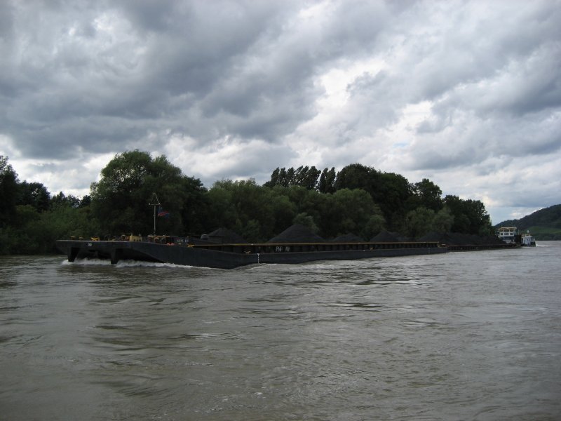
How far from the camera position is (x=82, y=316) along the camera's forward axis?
1109 centimetres

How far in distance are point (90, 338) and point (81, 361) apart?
1658 mm

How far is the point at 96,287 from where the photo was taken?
18.2m

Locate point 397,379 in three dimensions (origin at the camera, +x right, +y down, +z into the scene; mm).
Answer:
(1512, 2184, 6242)

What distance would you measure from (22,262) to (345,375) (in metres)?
35.8

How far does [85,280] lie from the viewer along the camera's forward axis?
21.3 metres

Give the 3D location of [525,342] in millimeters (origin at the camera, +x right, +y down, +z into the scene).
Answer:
(4345, 2331, 8547)

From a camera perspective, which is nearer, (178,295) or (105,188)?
(178,295)

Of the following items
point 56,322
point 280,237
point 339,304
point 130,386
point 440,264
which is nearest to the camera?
point 130,386

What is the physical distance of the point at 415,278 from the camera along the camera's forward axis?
2364 centimetres

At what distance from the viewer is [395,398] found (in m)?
5.49

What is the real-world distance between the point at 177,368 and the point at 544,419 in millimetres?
4477

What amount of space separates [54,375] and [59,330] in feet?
11.2

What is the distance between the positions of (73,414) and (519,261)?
44.6 metres

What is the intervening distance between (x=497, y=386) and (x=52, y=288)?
52.9ft

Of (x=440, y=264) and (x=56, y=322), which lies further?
(x=440, y=264)

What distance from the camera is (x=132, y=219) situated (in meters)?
52.2

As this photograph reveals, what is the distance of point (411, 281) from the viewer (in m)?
21.9

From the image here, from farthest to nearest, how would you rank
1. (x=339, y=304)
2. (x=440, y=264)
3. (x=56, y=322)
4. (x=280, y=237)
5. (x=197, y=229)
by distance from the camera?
(x=197, y=229) > (x=280, y=237) > (x=440, y=264) > (x=339, y=304) > (x=56, y=322)

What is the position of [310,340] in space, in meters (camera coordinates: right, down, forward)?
(0.53, 2.33, 8.64)

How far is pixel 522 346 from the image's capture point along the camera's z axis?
8.16 meters

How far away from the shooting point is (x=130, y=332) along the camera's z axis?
30.4 feet

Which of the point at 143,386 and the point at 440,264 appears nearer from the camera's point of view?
the point at 143,386
